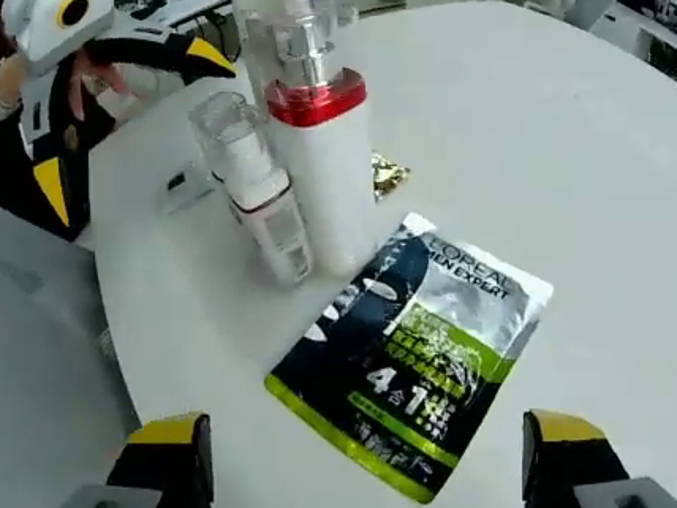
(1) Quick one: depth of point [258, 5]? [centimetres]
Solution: About 12.8 cm
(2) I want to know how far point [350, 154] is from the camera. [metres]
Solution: About 0.151 m
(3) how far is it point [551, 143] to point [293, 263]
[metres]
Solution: About 0.288 m
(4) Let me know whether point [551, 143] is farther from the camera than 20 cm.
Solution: Yep
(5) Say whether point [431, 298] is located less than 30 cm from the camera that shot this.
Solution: Yep
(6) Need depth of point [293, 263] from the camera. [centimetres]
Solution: About 20.0 cm
